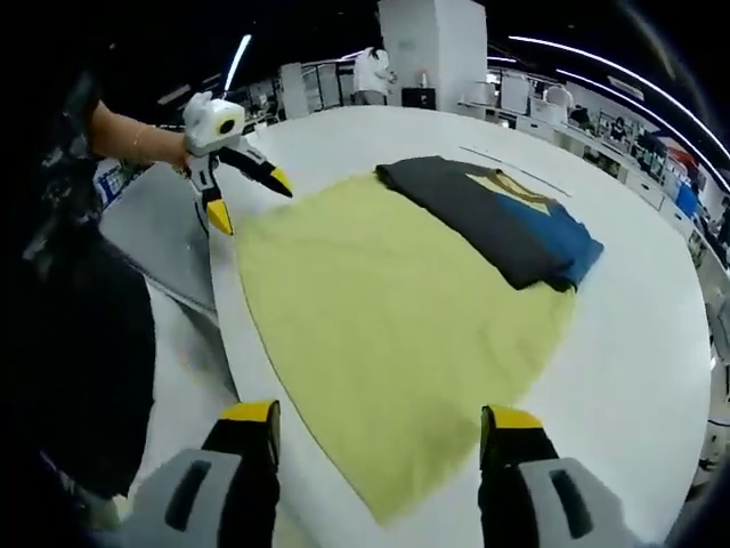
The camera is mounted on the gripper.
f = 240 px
**Question:** Which of point (484, 129) and point (184, 401) is at the front, depth-wise?
**Answer:** point (184, 401)

**Question:** What distance separates the yellow template cloth at (399, 308) from the camera in m? Digits only.
**Answer:** 0.187

**Question:** For this image, is the camera closer to point (392, 248) or not, when compared with point (301, 109)?
**Answer:** Yep.

